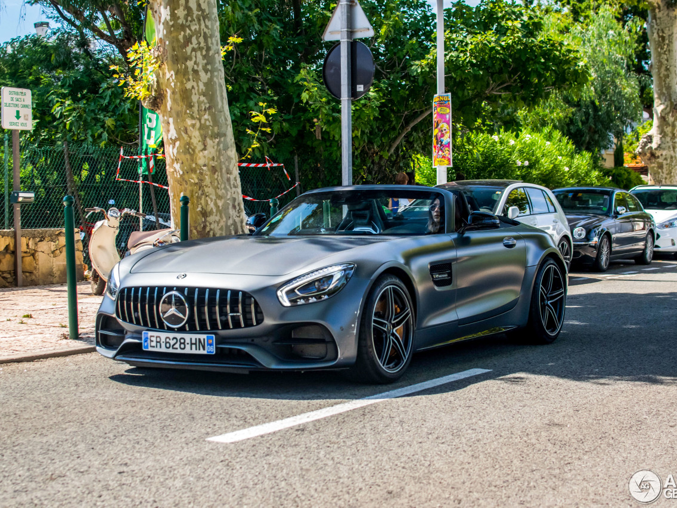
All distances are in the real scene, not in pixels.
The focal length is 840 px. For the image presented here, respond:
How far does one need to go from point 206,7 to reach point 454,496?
7949 millimetres

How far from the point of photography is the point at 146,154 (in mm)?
13602

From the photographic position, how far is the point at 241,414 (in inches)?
189

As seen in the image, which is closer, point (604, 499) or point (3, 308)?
point (604, 499)

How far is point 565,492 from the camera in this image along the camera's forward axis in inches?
141

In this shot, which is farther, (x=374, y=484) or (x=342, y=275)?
(x=342, y=275)

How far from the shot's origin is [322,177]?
17.0m

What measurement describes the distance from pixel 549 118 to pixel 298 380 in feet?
99.0

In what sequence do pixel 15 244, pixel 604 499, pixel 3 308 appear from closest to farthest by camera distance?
pixel 604 499 < pixel 3 308 < pixel 15 244

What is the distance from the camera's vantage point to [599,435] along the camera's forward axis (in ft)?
14.7

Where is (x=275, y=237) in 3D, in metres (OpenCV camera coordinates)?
(-0.50, -0.13, 6.56)

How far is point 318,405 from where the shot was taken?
502cm

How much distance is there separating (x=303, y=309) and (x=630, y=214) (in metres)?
13.7

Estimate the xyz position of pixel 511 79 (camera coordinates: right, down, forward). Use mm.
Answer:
(3812, -3852, 18566)

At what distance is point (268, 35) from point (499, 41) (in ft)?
16.1

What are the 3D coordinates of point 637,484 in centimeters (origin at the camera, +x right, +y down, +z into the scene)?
(132, 102, 371)

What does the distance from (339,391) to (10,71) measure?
17514 millimetres

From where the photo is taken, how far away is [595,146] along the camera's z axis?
140 feet

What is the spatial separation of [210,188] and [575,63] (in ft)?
36.5

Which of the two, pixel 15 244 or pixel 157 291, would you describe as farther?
pixel 15 244

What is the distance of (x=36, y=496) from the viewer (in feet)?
11.3

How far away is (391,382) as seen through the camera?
220 inches

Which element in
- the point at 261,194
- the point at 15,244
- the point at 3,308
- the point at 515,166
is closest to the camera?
the point at 3,308
